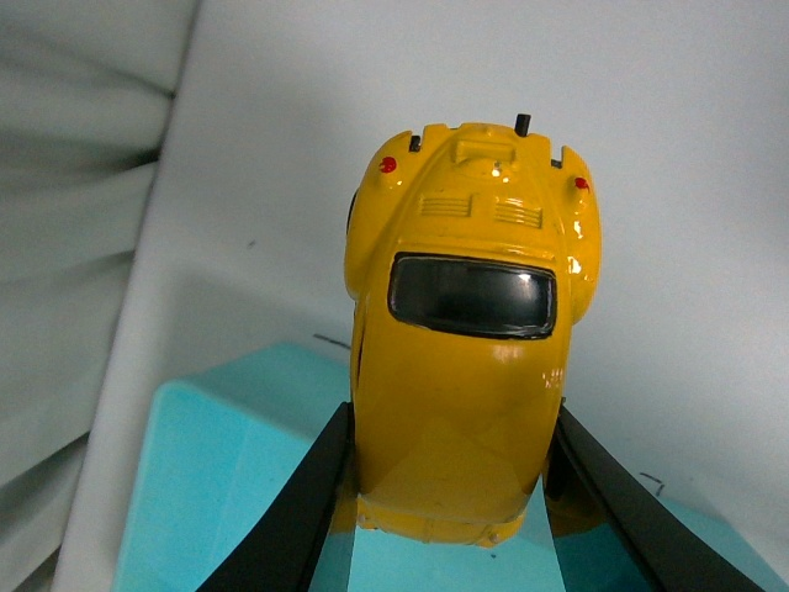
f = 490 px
Input: How wide should I open the fingers to get around the yellow beetle toy at 467,333 in centimetres? Roughly is fine. Use a full sentence.
Output: The width of the yellow beetle toy at 467,333 is 4 cm.
Input: Quick question, how long is the yellow beetle toy at 467,333 in centimetres? Roughly is fine. Use a full sentence.
Output: The longest visible dimension of the yellow beetle toy at 467,333 is 8 cm.
